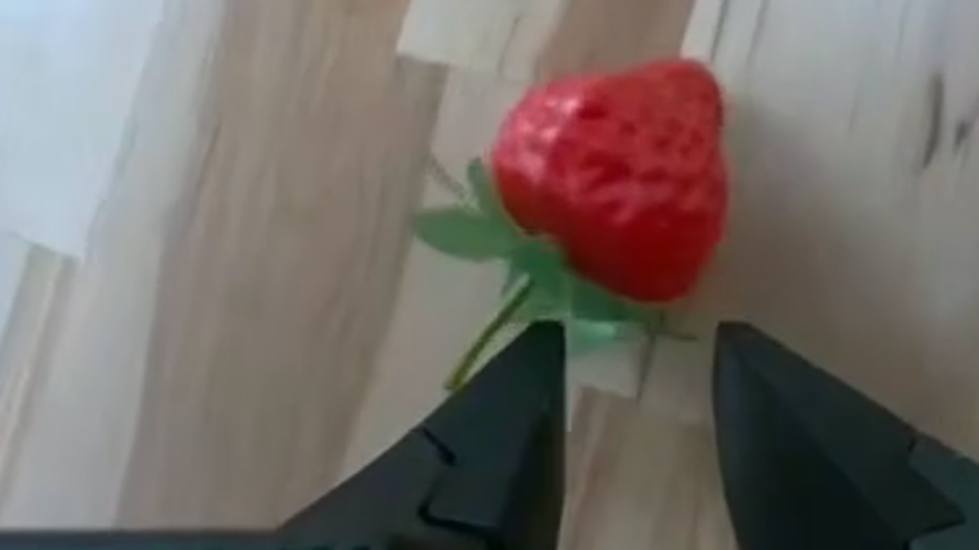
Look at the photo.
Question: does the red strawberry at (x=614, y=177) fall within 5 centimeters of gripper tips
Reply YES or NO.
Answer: YES

